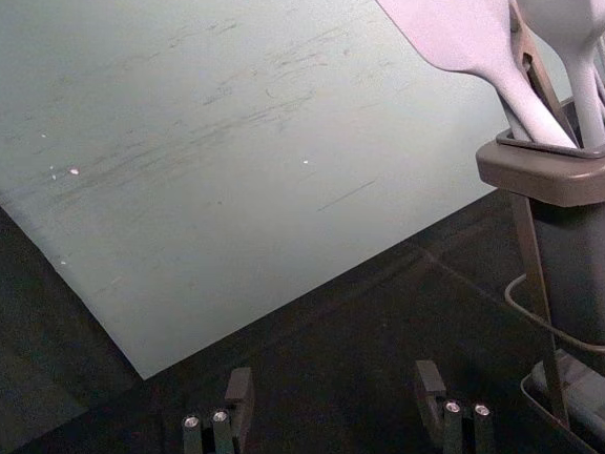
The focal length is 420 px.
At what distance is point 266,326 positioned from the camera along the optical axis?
0.50 metres

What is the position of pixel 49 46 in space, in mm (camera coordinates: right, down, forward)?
(-328, -234, 539)

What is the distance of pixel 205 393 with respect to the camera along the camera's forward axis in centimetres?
45.5

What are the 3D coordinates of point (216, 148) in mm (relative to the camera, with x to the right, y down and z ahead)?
(-132, -122, 645)

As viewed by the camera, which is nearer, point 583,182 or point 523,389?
point 583,182

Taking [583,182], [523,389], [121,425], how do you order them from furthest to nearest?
[121,425], [523,389], [583,182]

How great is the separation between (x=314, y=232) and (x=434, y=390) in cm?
58.9

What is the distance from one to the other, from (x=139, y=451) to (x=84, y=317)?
11.66 inches

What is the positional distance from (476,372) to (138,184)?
519mm

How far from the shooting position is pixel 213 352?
20.09 inches

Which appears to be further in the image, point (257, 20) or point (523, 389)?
point (257, 20)

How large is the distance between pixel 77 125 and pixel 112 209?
0.13 meters

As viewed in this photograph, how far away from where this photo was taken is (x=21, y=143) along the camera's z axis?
0.57 m

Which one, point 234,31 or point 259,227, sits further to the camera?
point 259,227

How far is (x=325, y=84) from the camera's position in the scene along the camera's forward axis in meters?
0.66

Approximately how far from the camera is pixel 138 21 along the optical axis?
1.829 feet

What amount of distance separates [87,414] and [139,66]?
1.466 ft

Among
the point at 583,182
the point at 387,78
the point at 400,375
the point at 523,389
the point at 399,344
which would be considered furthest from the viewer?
the point at 387,78

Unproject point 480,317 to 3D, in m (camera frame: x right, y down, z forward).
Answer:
(0.173, 0.088, 0.397)

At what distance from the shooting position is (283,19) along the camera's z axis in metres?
0.61

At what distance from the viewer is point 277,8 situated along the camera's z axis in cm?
60.2

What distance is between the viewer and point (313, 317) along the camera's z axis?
47.9cm

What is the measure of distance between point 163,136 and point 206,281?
25.0 cm
